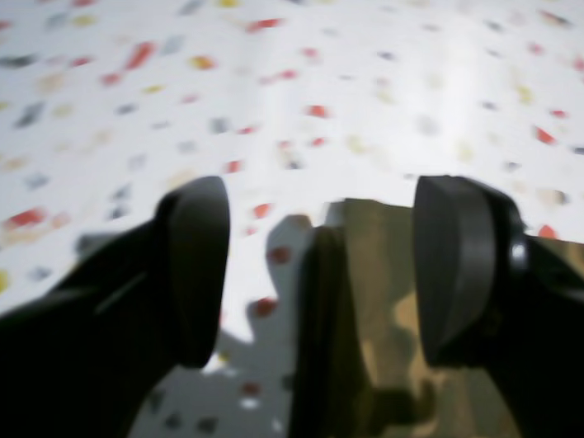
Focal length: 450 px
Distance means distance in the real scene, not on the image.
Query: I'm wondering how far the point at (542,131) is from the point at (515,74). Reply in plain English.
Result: About 0.037 meters apart.
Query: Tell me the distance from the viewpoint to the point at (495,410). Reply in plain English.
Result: Roughly 0.177 meters.
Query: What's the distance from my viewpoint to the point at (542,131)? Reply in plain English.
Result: Maybe 0.230 meters.
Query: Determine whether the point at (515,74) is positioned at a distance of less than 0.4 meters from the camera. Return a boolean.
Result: True
